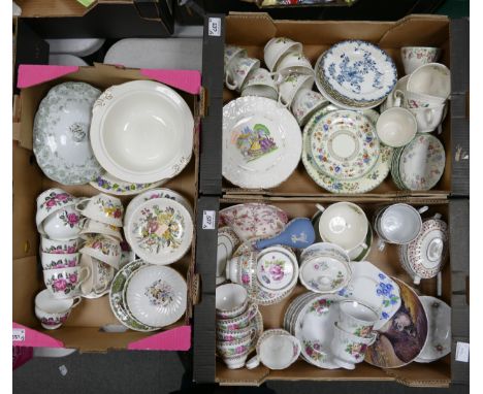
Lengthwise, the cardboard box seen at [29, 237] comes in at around 0.61 m.
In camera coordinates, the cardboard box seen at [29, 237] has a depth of 1.21 m.
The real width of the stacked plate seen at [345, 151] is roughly 0.21 m.
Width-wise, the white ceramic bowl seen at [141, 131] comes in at 0.24 m.
